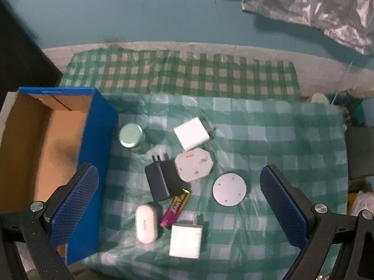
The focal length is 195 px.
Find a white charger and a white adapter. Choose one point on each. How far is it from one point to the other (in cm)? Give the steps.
White charger: pixel (190, 138), depth ≈ 34.2 cm
White adapter: pixel (195, 167), depth ≈ 32.6 cm
Offset across the image ≈ 4.9 cm
Depth offset = 34.2 − 32.6 = 1.6 cm
Total distance = √(offset across the image² + depth offset²) = √(4.9² + 1.6²) = 5.2 cm
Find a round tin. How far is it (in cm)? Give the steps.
Position in the image: (132, 135)
Edges: (121, 144), (140, 126)
Size in pixels = √((140 − 121)² + (144 − 126)²) = 26 px
Physical size ≈ 4.4 cm
Depth = focal length × physical size ÷ size in pixels = 195 × 4.4 ÷ 26 = 33.0 cm
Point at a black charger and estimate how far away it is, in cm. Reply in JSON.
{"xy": [162, 180], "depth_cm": 29.2}
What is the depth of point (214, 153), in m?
0.35
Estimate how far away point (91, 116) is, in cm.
29.3
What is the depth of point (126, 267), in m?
0.27
